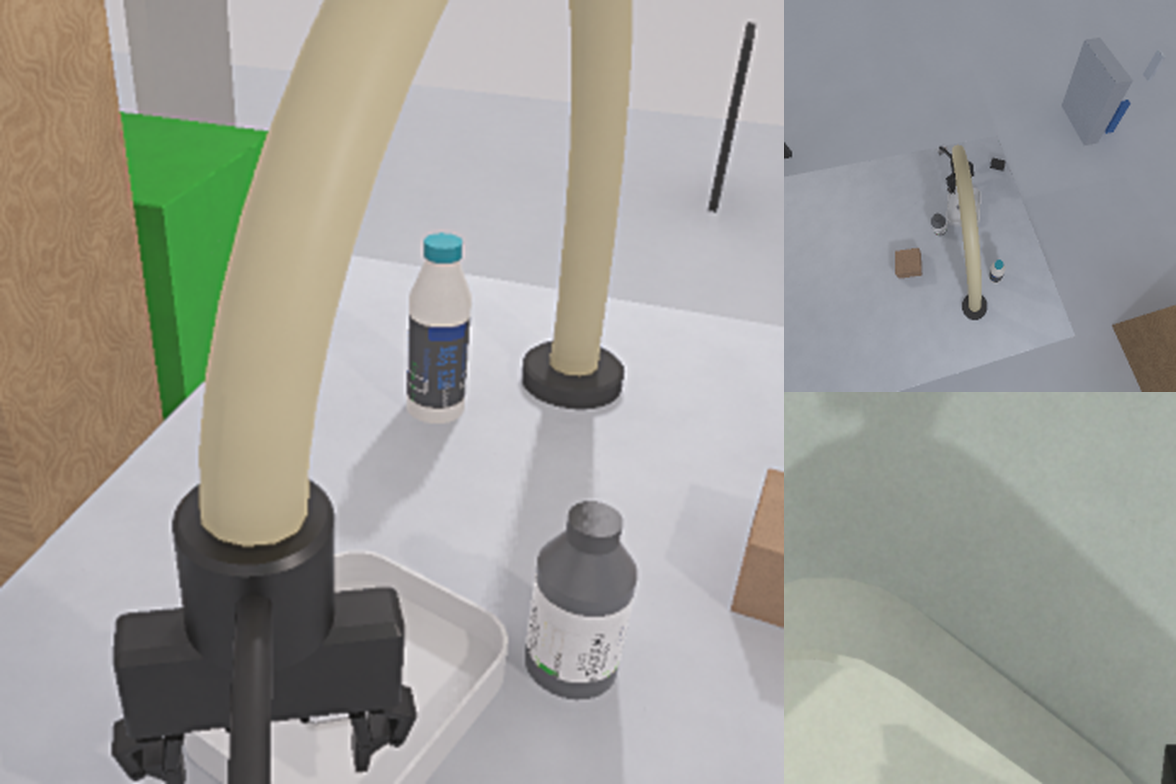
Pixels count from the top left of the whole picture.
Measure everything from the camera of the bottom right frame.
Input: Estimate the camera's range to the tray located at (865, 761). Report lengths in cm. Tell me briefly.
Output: Approximately 20 cm.
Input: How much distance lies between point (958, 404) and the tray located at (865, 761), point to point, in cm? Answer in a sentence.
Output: I get 10 cm.
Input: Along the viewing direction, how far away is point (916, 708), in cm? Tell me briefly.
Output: Somewhere near 19 cm.
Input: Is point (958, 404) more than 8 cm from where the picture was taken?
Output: Yes
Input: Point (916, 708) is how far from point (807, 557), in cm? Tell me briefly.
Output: Somewhere around 5 cm.
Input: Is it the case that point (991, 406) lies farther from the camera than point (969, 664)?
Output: No
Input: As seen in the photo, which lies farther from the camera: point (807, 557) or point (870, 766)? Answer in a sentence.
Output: The farther one is point (870, 766).
